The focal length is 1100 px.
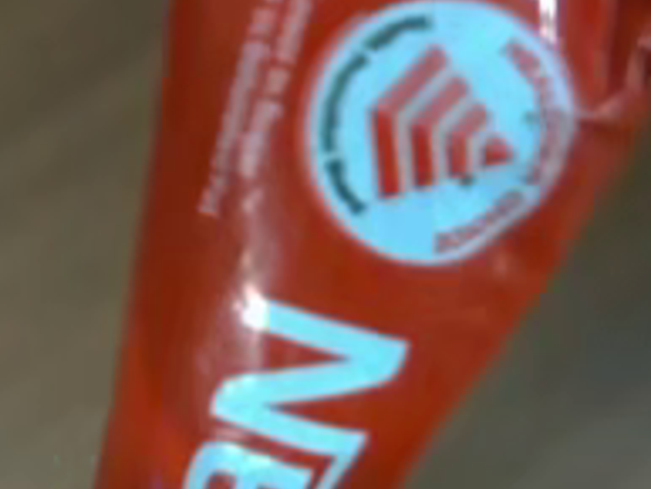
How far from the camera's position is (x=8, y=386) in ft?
0.75

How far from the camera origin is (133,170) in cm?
24.1

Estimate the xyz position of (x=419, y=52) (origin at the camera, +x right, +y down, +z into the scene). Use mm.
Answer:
(5, -11, 67)

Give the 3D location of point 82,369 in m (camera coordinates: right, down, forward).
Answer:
(-0.053, 0.027, 0.231)

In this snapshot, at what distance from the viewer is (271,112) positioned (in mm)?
68

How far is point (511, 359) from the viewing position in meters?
0.25

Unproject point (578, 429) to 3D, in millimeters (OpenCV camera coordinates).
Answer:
(53, 40, 245)

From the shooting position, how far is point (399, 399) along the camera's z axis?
2.96 inches

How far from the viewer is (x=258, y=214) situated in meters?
0.07

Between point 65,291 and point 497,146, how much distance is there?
178 mm

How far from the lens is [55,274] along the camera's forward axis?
234mm

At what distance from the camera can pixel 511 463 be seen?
0.24 metres

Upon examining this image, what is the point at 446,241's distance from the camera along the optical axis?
0.07 m
